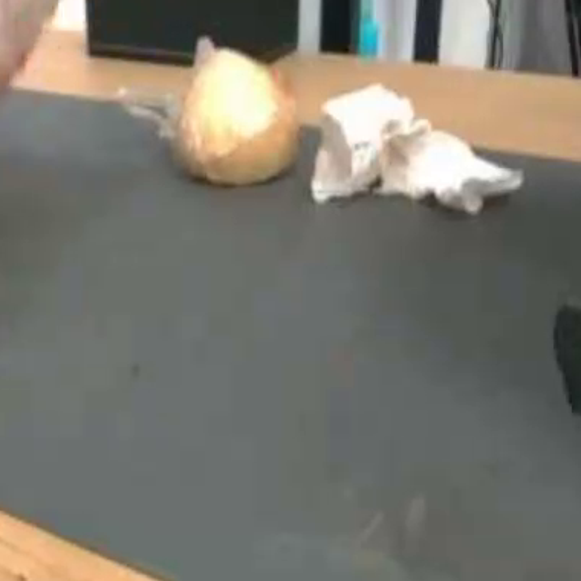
Q: Is the beige wrapped ball at x=231, y=121 small enough across to fit a 10cm opening?
[A] Yes [B] No
A: A
Q: How far is the crumpled white napkin at x=405, y=153 to the beige wrapped ball at x=231, y=121?
[A] 16.7cm [B] 10.6cm
A: B
Q: From where this photo was taken, how far away is the crumpled white napkin at x=405, y=153?
[A] 43.8cm [B] 19.0cm [C] 28.8cm
A: A
